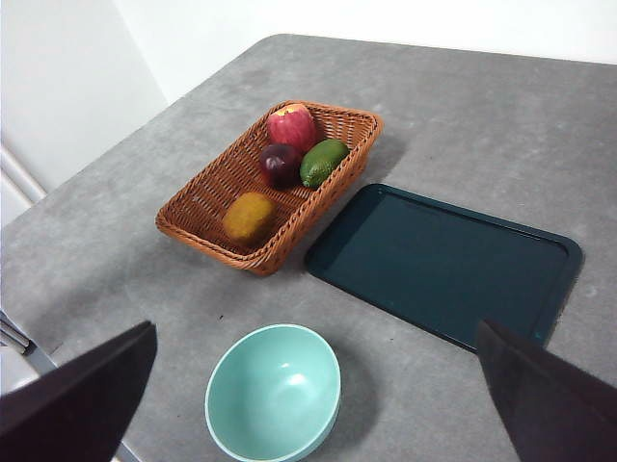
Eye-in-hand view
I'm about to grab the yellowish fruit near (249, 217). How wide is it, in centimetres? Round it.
approximately 6cm

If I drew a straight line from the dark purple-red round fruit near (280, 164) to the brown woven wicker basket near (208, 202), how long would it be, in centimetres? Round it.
approximately 12cm

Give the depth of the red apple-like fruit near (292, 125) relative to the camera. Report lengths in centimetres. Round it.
approximately 61cm

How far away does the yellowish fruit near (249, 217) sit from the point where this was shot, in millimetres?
approximately 531mm

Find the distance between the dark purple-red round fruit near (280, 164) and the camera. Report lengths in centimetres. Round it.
approximately 58cm

